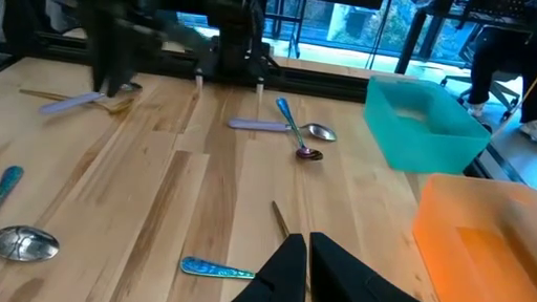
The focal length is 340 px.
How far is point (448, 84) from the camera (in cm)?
305.8
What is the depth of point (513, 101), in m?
2.91
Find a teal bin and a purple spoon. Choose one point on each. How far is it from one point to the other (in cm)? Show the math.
Teal bin: pixel (430, 136), depth: about 43.6 cm
Purple spoon: pixel (306, 153), depth: about 46.2 cm
Gap across the image: about 15.8 cm
Depth gap = 46.2 - 43.6 = 2.6 cm
Total distance = sqrt(gap across the image^2 + depth gap^2) = sqrt(15.8^2 + 2.6^2) = 16.0 cm
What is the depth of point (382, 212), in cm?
40.6
